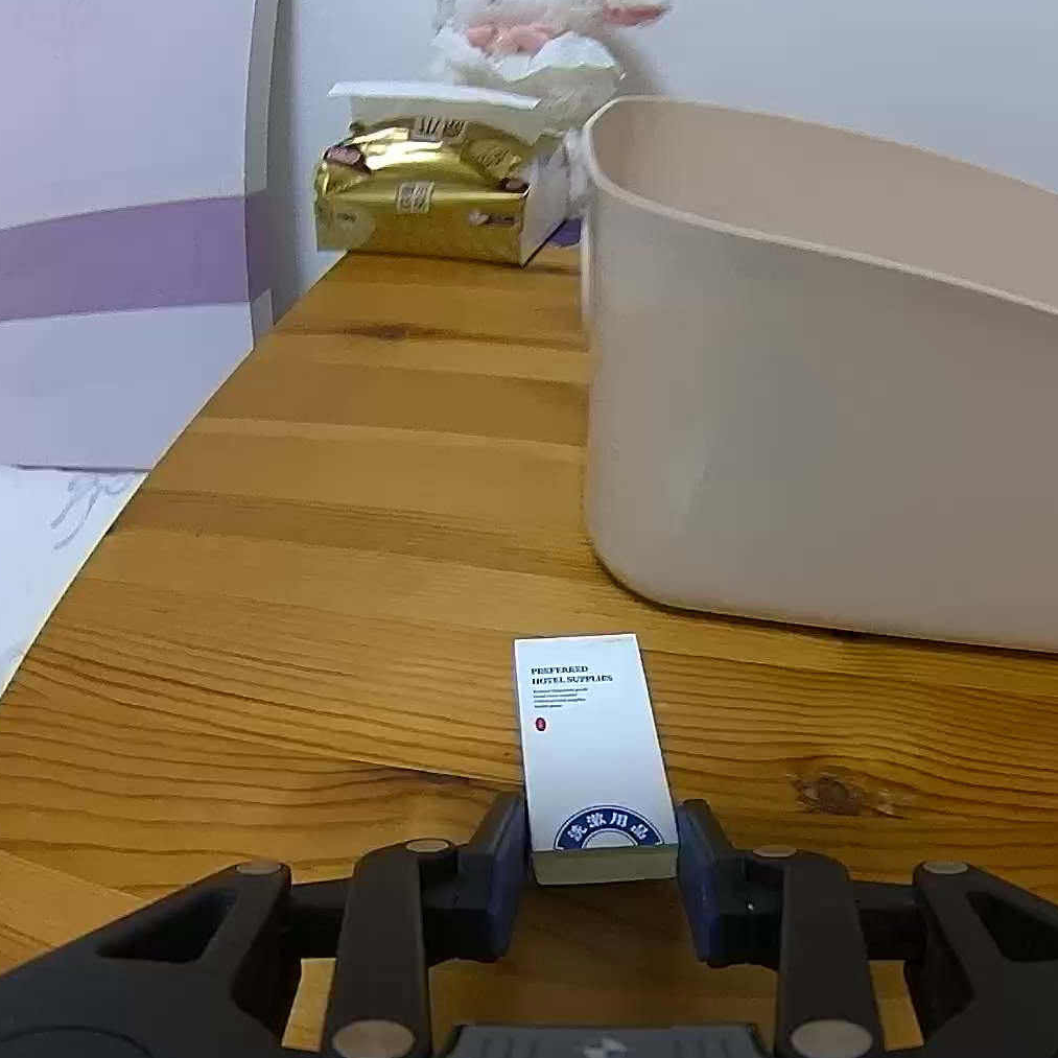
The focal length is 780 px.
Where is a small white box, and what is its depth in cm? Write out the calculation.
Location: (591, 750)
Endpoints: (522, 765), (661, 752)
Size in pixels = sqrt((661 - 522)^2 + (765 - 752)^2) = 140 px
Real size: about 3.0 cm
Distance from the camera = focal length * real size / size in pixels = 780 * 3.0 / 140 = 16.7 cm
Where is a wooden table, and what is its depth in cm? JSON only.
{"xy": [353, 594], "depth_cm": 22.9}
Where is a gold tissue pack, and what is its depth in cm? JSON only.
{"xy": [424, 190], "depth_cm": 39.2}
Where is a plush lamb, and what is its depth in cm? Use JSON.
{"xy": [540, 8], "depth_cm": 39.9}
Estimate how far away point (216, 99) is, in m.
0.449
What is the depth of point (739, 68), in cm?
50.9
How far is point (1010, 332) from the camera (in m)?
0.142
